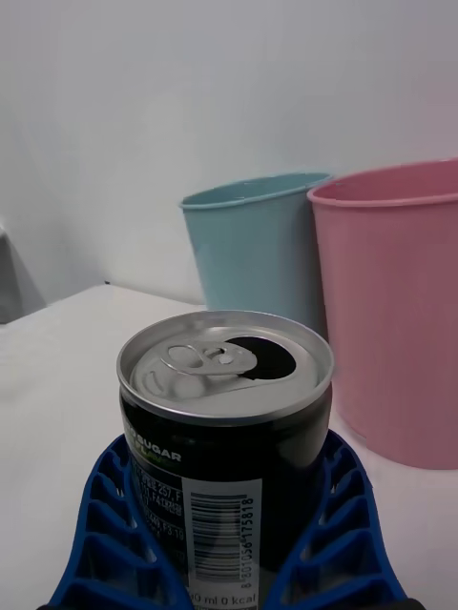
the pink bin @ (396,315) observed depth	26.2 centimetres
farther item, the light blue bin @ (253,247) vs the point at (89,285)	The point at (89,285)
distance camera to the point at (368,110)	36.7 centimetres
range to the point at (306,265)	36.5 centimetres
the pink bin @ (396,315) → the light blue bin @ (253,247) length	14.4 centimetres
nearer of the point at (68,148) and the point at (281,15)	The point at (281,15)
